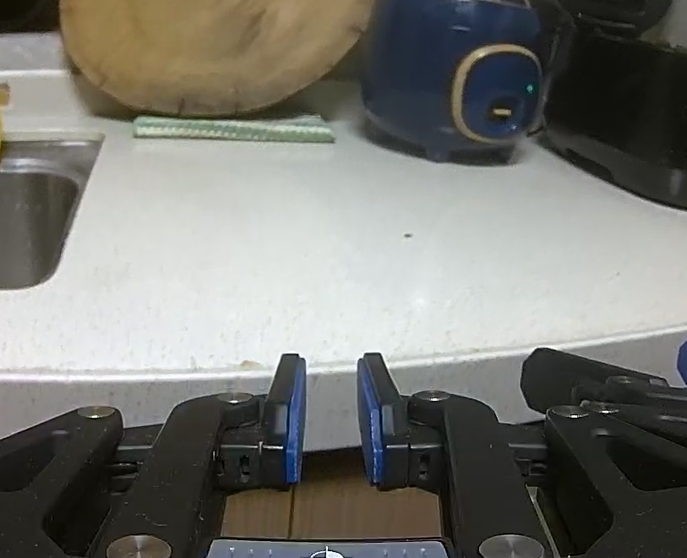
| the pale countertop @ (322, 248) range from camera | 45.0 centimetres. |
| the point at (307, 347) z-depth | 33.3 centimetres. |
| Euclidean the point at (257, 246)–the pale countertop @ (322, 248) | 4.6 centimetres. |
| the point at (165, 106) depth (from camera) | 71.5 centimetres. |
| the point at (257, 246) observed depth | 44.3 centimetres. |
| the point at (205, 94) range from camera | 71.7 centimetres. |
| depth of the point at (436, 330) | 36.1 centimetres. |
